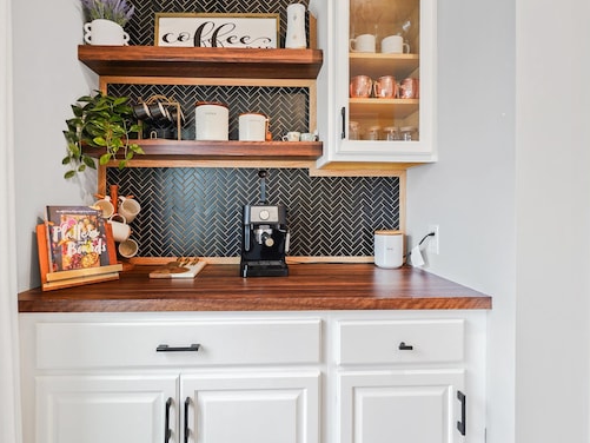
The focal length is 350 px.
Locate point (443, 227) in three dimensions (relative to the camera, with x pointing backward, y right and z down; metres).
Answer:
(-1.42, 0.58, 0.02)

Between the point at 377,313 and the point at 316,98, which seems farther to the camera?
the point at 316,98

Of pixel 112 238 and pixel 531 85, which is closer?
pixel 531 85

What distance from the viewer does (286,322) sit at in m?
1.13

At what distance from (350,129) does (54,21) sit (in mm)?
1202

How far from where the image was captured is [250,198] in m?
1.75

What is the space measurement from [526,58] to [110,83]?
168cm

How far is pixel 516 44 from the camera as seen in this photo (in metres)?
1.01

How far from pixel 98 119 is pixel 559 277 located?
1687 millimetres

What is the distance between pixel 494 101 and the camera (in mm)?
1091

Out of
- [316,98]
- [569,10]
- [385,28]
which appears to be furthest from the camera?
[316,98]

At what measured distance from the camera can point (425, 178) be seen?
1.57 metres

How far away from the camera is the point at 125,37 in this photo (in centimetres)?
150

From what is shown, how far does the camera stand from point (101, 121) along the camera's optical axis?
1.39 m

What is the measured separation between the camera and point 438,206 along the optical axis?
1.45m

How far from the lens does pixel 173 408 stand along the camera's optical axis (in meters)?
1.09

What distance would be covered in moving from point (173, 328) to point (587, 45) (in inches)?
55.6

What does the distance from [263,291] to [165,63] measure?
1.08 metres

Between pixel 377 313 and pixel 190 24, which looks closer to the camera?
pixel 377 313

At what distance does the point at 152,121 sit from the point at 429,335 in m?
1.41

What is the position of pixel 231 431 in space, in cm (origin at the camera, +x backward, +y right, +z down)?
(-111, -20, 66)

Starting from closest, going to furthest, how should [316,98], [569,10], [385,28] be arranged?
[569,10], [385,28], [316,98]

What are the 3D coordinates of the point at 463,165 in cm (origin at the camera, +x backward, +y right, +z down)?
(-126, 59, -20)
